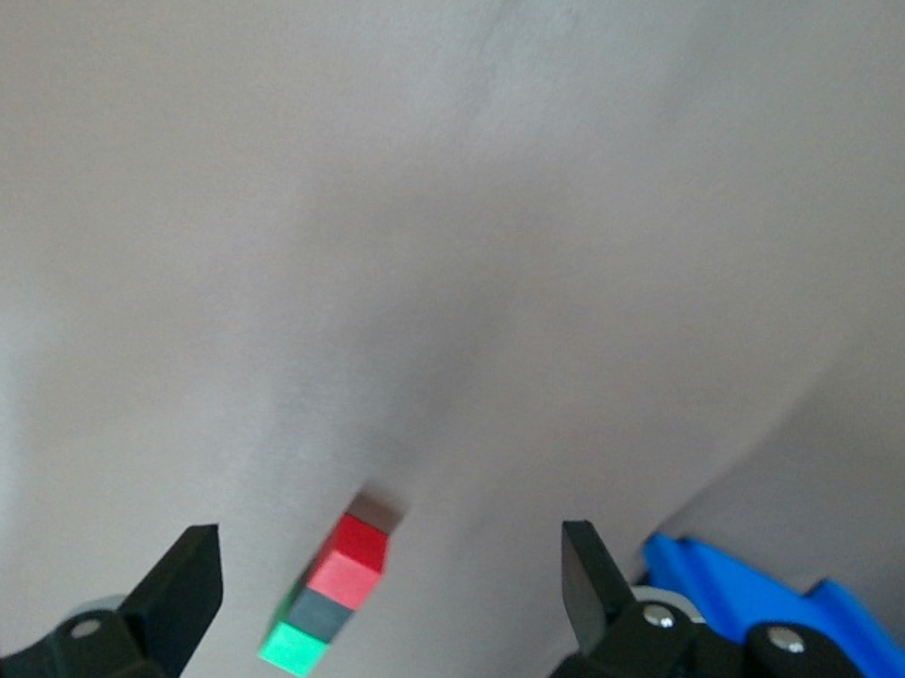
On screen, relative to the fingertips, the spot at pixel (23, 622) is lower.
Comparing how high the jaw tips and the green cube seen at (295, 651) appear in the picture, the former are higher.
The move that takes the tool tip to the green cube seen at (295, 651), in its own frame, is 75 mm to the left, 179 mm down and 192 mm forward.
